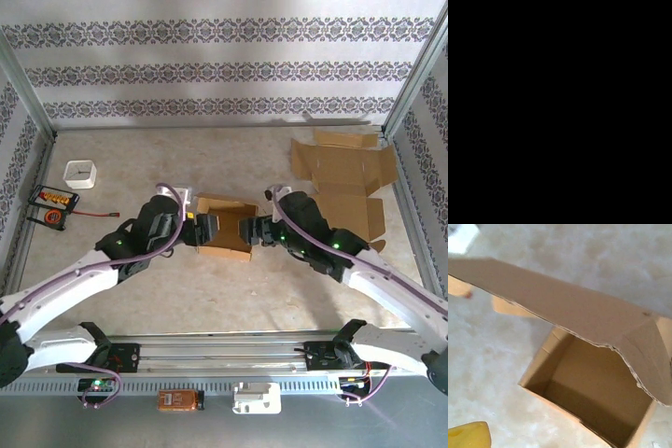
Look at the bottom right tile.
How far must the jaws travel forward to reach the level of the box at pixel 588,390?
That'd be 18.3cm.
